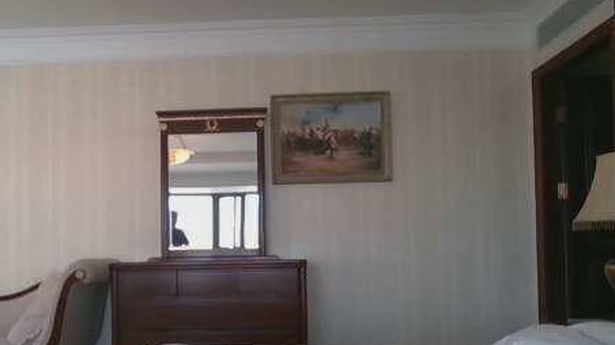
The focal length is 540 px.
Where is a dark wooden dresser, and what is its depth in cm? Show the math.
Pixel: (212, 300)
Opposite edges: (113, 308), (306, 301)
Apparent size = sqrt((306 - 113)^2 + (308 - 301)^2) = 193 px
Real size ≈ 112.1 cm
Depth = focal length * real size / apparent size = 540 * 112.1 / 193 = 313.6 cm
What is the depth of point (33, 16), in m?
3.425
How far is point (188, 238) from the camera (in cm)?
355.9
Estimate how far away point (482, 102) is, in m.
3.557
